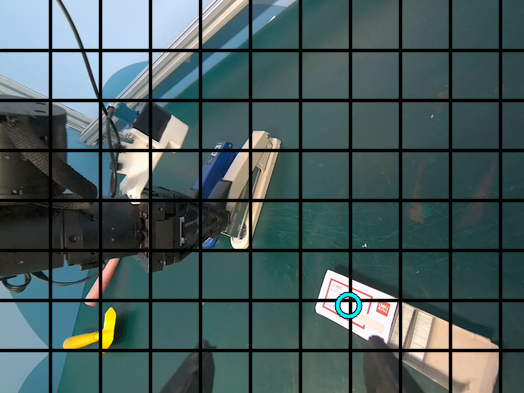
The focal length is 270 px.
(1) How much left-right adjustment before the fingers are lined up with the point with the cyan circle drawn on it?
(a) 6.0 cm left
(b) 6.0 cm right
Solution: b
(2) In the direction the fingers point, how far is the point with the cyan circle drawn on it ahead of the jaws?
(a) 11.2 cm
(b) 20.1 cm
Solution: a
